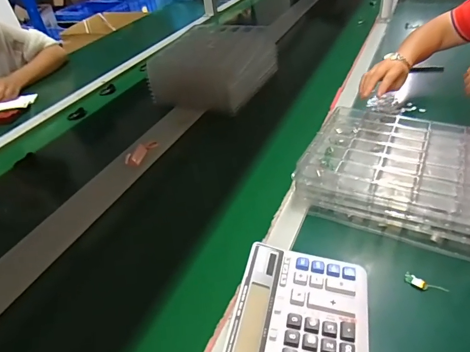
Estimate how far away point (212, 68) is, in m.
0.87
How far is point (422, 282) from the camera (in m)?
0.46
